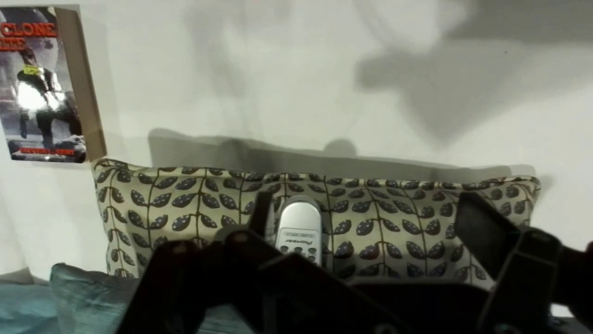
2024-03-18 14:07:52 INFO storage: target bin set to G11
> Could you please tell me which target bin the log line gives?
Bin G11
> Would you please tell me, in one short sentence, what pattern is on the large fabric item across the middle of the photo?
It has dark leaves on thin stems over a pale beige background.
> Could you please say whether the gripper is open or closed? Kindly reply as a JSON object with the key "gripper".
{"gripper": "open"}
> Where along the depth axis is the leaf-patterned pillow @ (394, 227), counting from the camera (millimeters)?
321 millimetres
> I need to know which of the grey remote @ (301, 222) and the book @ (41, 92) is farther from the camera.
The book
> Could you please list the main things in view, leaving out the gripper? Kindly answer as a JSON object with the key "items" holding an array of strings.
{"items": ["book", "pillow", "remote", "teal fabric"]}
